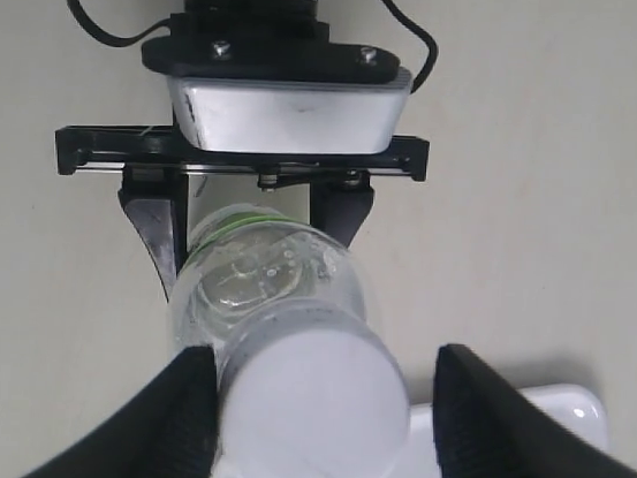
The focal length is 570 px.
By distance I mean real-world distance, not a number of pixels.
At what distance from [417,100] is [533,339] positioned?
17.8cm

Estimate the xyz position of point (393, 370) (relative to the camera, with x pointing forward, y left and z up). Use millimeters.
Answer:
(113, -15, -26)

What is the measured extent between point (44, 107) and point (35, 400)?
0.523 feet

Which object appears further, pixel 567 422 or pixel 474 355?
pixel 567 422

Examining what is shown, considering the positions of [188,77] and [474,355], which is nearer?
[474,355]

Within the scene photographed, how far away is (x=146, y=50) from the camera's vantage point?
0.17 metres

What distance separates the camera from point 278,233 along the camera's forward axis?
0.16m

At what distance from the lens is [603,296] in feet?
1.30

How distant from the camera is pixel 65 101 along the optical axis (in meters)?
0.31

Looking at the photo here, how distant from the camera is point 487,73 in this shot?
36.3 cm

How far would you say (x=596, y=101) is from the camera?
38.1 cm

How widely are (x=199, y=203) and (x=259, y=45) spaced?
167mm

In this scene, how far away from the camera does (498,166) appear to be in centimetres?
36.9

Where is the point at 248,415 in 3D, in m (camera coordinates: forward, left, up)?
(0.107, 0.013, -0.033)

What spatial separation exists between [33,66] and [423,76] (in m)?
0.22

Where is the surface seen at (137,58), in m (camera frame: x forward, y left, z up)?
(0.316, 0.100, 0.100)

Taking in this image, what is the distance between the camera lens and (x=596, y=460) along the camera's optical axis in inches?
3.01

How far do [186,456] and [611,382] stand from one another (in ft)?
1.28

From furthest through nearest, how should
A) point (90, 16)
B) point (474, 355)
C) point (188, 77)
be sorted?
point (90, 16) > point (188, 77) > point (474, 355)

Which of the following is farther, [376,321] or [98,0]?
[376,321]

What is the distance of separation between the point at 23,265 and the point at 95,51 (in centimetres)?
12.2

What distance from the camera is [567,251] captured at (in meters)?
0.39

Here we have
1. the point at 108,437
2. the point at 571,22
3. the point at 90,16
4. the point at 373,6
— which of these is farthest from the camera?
the point at 571,22
